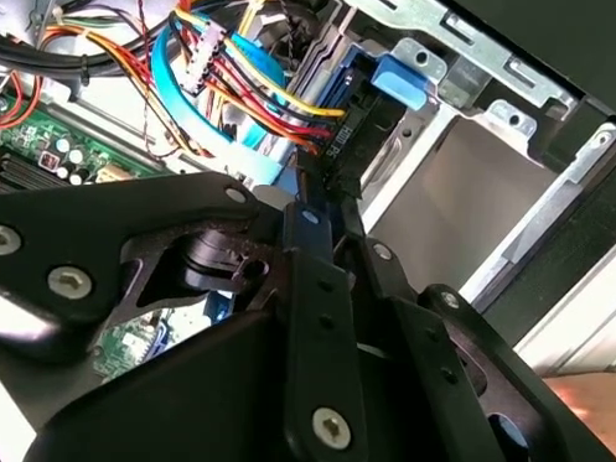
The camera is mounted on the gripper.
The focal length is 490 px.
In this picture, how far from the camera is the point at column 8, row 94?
Roughly 11.3 inches from the viewpoint.
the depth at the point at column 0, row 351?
Close to 2.5 inches.
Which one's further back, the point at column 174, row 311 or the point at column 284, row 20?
The point at column 174, row 311 is the farther one.
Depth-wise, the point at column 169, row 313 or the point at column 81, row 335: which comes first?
Pretty sure it's the point at column 81, row 335.
